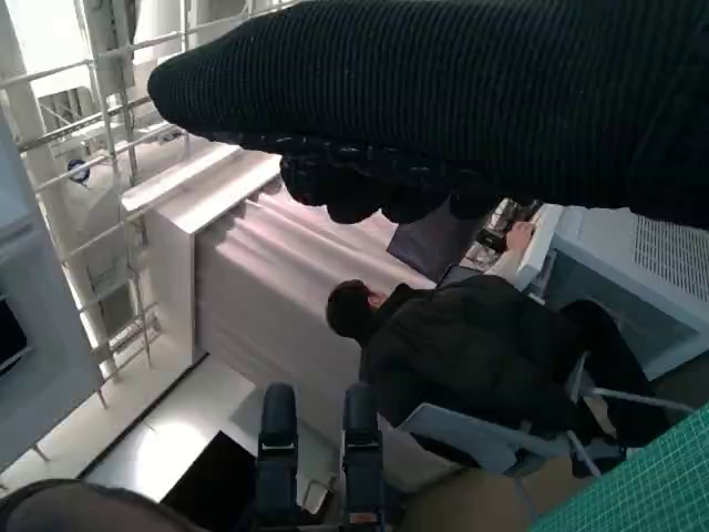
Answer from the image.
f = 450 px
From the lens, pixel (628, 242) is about 1.84 m away.
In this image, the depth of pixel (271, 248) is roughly 3.96 m.
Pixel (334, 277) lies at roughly 3.89 m from the camera.
